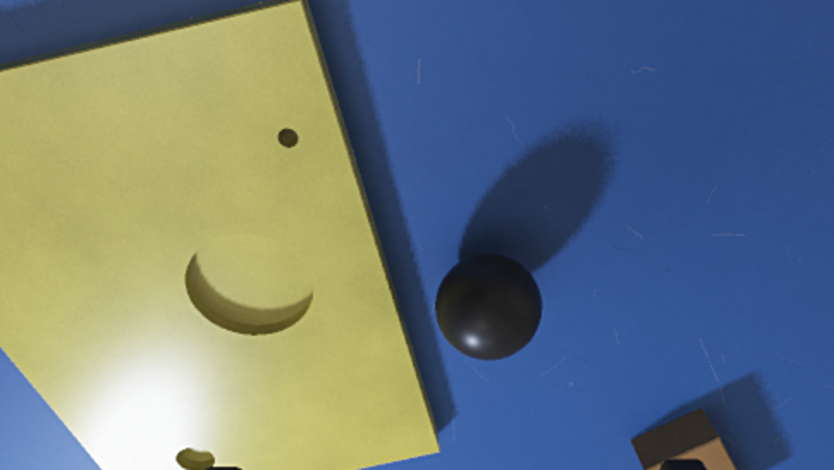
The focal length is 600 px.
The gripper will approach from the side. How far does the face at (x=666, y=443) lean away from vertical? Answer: 0°.
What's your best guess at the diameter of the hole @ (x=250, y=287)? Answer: 1.8 in.
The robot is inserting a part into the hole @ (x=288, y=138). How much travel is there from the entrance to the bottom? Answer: 0.3 in.
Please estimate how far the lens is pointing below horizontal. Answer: 59°.
